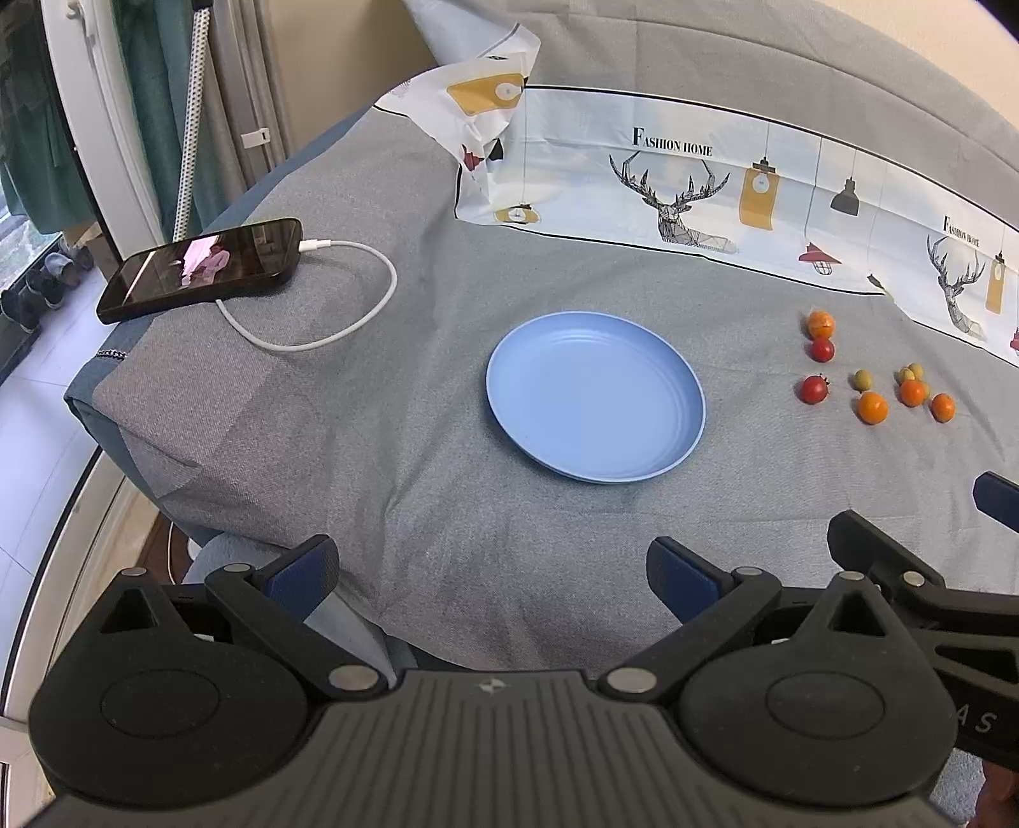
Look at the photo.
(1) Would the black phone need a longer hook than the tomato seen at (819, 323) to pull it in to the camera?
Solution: no
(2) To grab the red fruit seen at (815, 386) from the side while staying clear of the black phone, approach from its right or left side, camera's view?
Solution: right
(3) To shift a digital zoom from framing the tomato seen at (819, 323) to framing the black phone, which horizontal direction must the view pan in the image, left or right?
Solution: left
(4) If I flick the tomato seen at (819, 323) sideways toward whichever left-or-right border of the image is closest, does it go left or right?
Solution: right
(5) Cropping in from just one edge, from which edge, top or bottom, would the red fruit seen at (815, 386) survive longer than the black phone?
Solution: top
